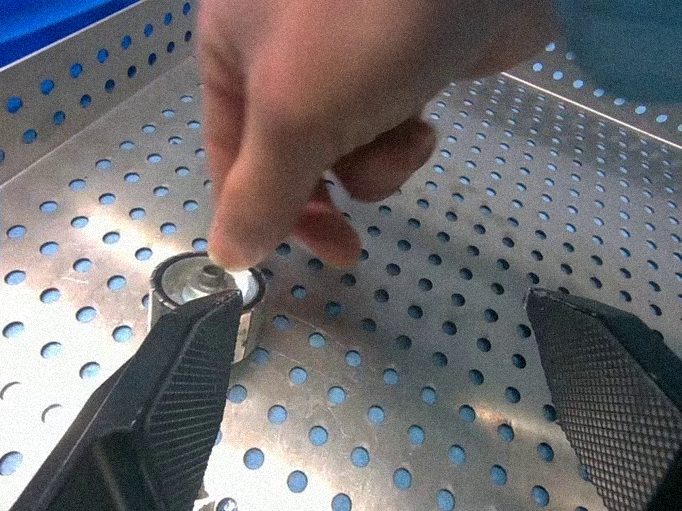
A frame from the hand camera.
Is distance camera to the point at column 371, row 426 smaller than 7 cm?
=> No
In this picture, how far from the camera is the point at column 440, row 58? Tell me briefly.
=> Roughly 7.6 cm.
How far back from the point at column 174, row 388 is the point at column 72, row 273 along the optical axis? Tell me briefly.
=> It's 9.5 cm deeper.
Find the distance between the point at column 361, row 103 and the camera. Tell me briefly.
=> I'd say 8.1 cm.
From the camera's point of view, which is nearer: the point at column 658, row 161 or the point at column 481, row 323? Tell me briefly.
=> Closer: the point at column 481, row 323
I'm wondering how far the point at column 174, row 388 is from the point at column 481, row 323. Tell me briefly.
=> It's about 15.0 cm.
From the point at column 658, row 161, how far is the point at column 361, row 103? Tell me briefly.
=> About 31.2 cm, straight-line.
